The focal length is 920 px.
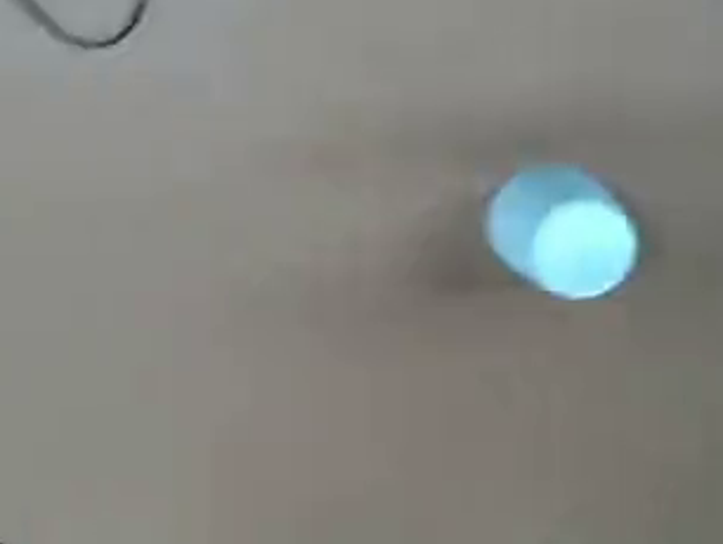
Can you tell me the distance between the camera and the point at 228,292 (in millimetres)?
592

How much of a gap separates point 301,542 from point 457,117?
1.012ft

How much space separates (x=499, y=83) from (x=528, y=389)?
201 mm

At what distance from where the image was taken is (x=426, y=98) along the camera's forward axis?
0.568m

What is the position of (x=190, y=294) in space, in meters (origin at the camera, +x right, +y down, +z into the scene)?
(-0.111, 0.015, 0.591)

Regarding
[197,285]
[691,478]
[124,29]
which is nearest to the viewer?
[124,29]

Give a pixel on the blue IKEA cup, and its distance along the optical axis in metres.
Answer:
(561,232), 0.505 metres

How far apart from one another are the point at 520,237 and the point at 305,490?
0.769 feet

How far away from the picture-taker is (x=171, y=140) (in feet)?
1.861

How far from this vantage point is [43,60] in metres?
0.552

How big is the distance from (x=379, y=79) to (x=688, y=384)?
289mm

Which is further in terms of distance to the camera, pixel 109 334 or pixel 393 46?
pixel 109 334

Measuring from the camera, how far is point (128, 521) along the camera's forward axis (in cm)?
62.8

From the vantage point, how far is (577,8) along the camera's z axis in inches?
21.99

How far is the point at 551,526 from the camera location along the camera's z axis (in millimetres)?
641

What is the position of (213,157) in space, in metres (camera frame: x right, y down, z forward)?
(-0.093, -0.072, 0.571)

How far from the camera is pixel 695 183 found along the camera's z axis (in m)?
0.587

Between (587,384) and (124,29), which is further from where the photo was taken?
(587,384)
